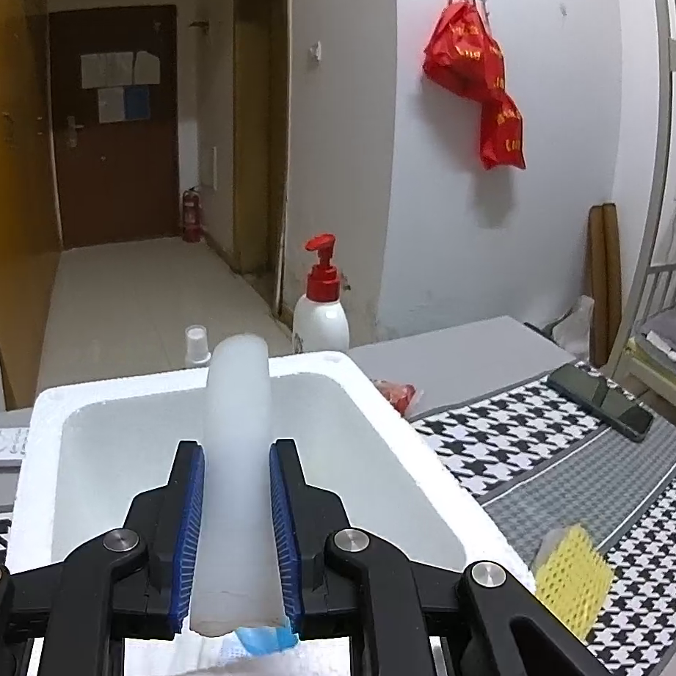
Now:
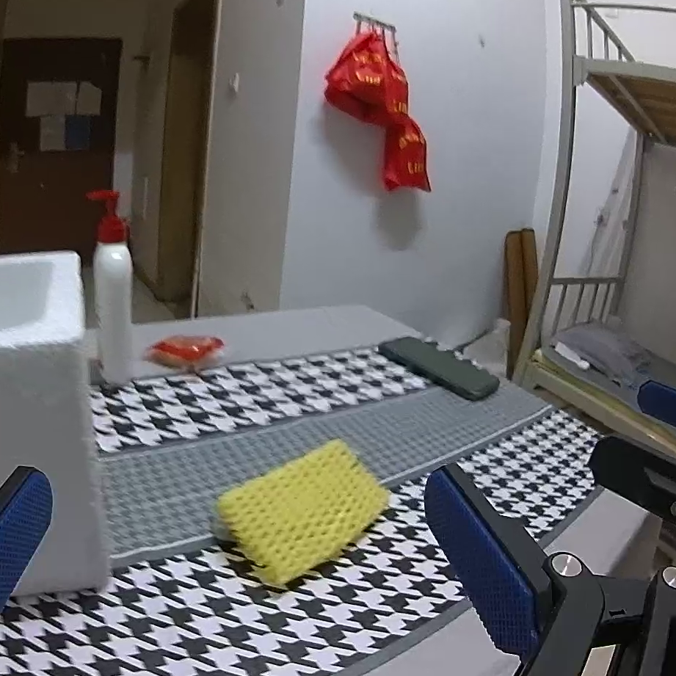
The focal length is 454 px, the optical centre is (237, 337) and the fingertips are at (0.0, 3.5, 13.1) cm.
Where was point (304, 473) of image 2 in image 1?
[561, 568]
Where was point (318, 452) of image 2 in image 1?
[566, 544]
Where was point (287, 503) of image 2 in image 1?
[554, 605]
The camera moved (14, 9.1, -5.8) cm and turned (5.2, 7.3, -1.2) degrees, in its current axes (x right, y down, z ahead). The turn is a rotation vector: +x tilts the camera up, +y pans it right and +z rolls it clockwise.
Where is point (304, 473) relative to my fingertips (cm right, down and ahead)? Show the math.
Same point in image 1: (561, 568)
Lens distortion: too large to triangulate
Depth by eye: about 28.1 cm
Right of the camera: about 4.4 cm
Down from the camera: about 8.8 cm
From the fingertips = (right, down, depth) - fingertips = (4.4, 8.8, 28.1) - (0.0, 3.5, 13.1) = (4.4, 5.3, 15.0) cm
Between the fingers? no
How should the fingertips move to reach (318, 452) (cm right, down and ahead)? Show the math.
Same point in image 1: (566, 544)
Lens distortion: too large to triangulate
Depth by eye: about 29.9 cm
Right of the camera: about 5.5 cm
Down from the camera: about 7.9 cm
From the fingertips = (right, down, depth) - fingertips = (5.5, 7.9, 29.9) - (0.0, 3.5, 13.1) = (5.5, 4.4, 16.8) cm
Between the fingers? no
